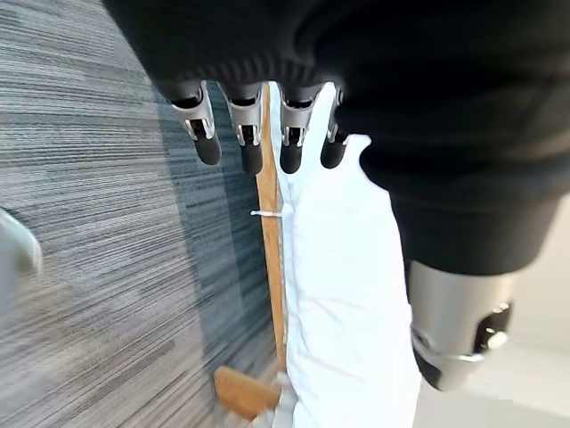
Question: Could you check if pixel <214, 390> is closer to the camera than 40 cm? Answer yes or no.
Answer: No

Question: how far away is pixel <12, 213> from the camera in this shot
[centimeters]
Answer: 47.4 cm

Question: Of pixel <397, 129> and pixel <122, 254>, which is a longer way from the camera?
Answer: Pixel <122, 254>

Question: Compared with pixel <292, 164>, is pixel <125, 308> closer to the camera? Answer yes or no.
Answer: No

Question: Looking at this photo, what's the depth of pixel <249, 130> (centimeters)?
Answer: 15.2 cm

